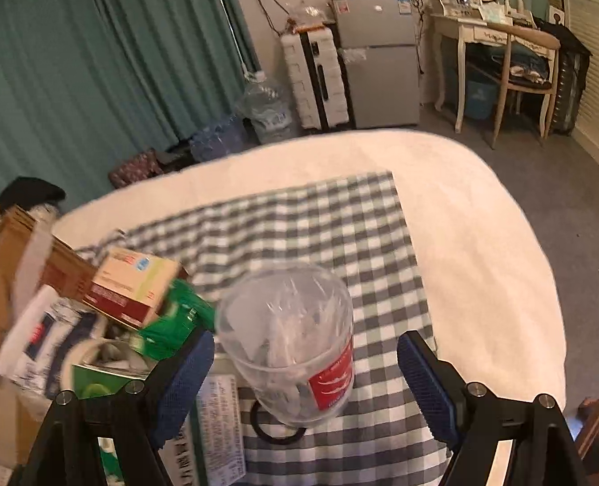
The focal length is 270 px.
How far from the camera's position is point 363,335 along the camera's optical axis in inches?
6.73

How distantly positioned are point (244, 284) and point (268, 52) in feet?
5.897

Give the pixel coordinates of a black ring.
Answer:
[278,431]

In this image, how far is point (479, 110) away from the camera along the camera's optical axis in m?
1.250

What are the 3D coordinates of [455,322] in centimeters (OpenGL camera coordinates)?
(10.4, -5.2, -15.6)

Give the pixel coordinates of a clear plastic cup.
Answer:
(294, 351)

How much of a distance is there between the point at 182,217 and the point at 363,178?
18.7 centimetres

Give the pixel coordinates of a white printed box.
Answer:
[214,440]

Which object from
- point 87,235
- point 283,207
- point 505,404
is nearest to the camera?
point 505,404

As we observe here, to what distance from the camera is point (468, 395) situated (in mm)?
63

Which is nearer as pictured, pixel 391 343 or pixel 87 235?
pixel 391 343

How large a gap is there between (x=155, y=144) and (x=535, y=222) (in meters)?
2.398

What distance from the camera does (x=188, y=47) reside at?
55.10 inches

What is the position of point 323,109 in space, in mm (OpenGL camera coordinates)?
(123, 722, -1359)

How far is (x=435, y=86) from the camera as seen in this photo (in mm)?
1422

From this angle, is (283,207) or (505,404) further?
(283,207)

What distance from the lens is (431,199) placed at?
0.222 metres

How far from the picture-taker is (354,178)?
251mm

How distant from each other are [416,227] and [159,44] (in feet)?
6.855

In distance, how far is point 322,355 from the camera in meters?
0.094
